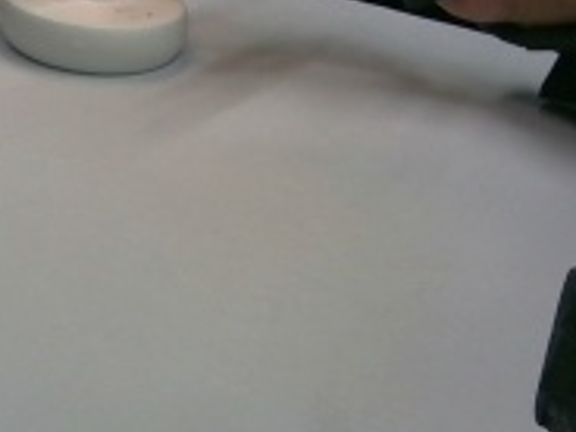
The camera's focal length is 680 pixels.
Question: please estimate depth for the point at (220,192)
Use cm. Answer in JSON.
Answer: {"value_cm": 30.9}

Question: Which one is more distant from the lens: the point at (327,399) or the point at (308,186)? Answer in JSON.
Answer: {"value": "point at (308,186)"}

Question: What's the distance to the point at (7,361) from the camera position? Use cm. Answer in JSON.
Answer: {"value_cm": 19.6}

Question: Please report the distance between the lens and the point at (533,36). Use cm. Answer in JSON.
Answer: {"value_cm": 43.5}

